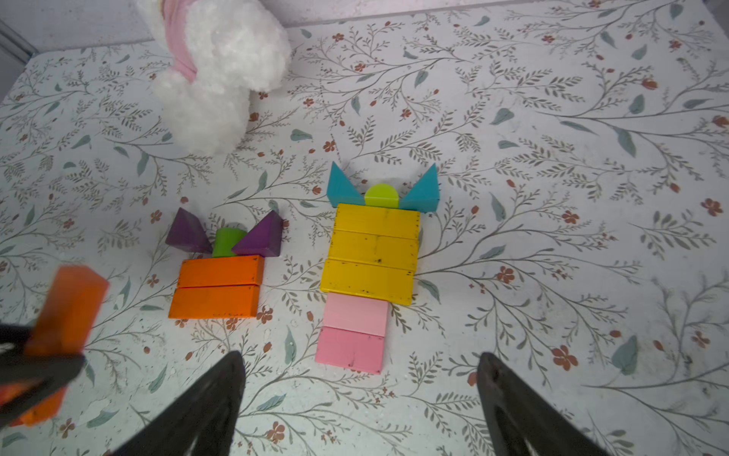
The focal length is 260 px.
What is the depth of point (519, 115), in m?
0.313
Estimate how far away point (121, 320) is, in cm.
28.3
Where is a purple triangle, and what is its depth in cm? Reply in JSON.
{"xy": [262, 241], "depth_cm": 26.4}
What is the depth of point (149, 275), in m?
0.299
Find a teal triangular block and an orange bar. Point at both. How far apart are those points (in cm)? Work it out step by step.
Teal triangular block: at (421, 200), depth ≈ 26.1 cm
Orange bar: at (226, 271), depth ≈ 27.3 cm
Difference in the image plane ≈ 21.8 cm
Depth difference = 27.3 − 26.1 = 1.2 cm
Total distance = √(difference in the image plane² + depth difference²) = √(21.8² + 1.2²) = 21.8 cm
